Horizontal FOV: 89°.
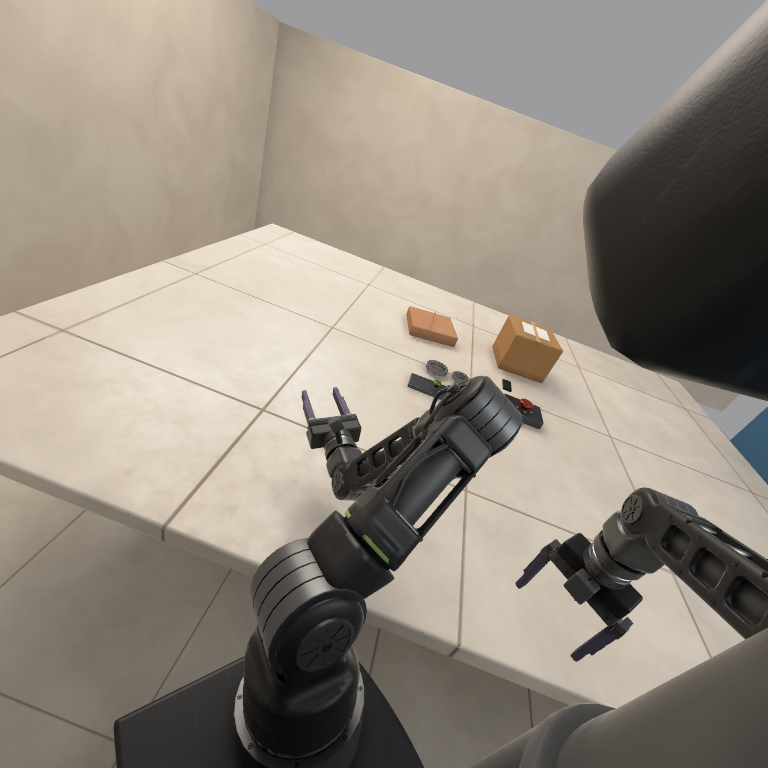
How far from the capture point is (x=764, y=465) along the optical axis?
74.96 inches

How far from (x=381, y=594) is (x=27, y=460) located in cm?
73.9

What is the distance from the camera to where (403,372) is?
1.465 m

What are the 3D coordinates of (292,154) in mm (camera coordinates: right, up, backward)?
(-962, 2413, -4093)

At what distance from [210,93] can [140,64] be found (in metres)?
0.732

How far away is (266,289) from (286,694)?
4.962ft

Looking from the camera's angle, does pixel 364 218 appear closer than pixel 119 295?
No

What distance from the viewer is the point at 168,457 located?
86.1cm

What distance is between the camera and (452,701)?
1.345 metres

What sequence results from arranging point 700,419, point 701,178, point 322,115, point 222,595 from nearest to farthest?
point 701,178 < point 222,595 < point 700,419 < point 322,115

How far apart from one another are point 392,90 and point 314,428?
13.121ft

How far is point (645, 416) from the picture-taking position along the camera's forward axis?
5.982 feet

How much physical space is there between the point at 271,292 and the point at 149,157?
190.6cm

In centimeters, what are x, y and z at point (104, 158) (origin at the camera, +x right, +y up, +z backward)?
(-168.6, 136.0, -234.8)

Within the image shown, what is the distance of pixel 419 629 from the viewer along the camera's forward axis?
0.733m

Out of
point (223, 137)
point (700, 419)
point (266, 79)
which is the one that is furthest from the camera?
point (266, 79)

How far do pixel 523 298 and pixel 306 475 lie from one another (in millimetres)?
3994

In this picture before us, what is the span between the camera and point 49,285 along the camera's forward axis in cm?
231.8

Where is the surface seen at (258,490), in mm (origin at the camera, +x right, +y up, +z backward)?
(-279, -237, -865)

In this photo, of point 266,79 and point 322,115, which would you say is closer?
point 266,79

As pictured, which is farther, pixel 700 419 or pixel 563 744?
pixel 700 419

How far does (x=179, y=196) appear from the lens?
3.092 m

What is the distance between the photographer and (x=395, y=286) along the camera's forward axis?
7.191 ft
